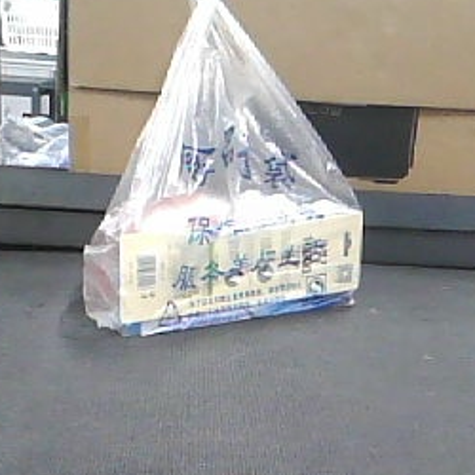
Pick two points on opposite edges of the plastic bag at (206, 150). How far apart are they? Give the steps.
Physical size ≈ 23.7 cm
Edges: (187, 23), (233, 322)
Size in the image = sqrt((233 - 187)^2 + (322 - 23)^2) = 303 px
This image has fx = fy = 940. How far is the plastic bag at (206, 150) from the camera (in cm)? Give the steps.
Depth = focal length * physical size / size in the image = 940 * 23.7 / 303 = 73.5 cm
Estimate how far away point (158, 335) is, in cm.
69.9
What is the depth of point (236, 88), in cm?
75.4
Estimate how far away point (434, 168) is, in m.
0.946
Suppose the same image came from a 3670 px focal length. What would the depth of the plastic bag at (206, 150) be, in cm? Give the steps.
Depth = focal length * physical size / size in the image = 3670 * 23.7 / 303 = 287.1 cm
